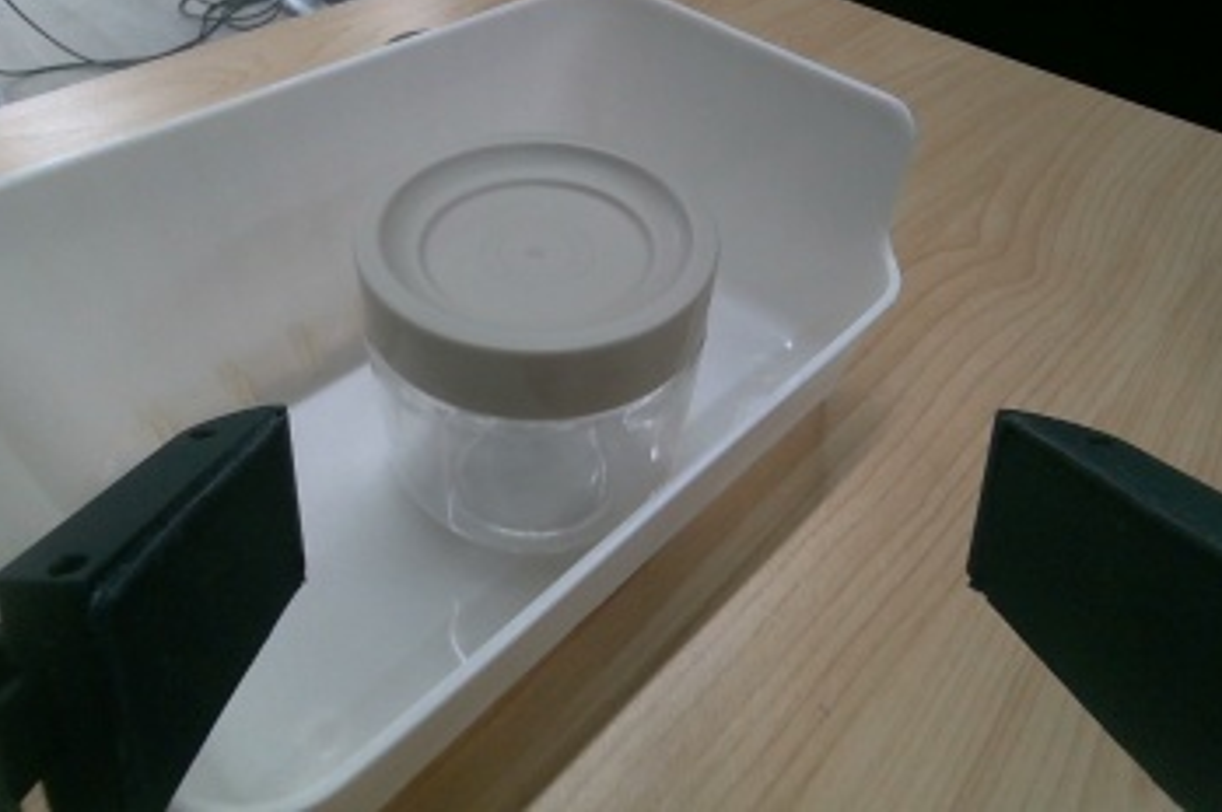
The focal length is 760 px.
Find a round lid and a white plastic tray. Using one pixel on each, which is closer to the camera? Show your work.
Round lid: at (537, 250), depth ≈ 16.8 cm
White plastic tray: at (103, 299), depth ≈ 19.5 cm
Depths: 16.8 < 19.5
Answer: round lid
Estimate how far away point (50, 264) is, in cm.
18.3
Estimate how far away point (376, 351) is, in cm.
16.2
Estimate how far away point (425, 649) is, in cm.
19.6
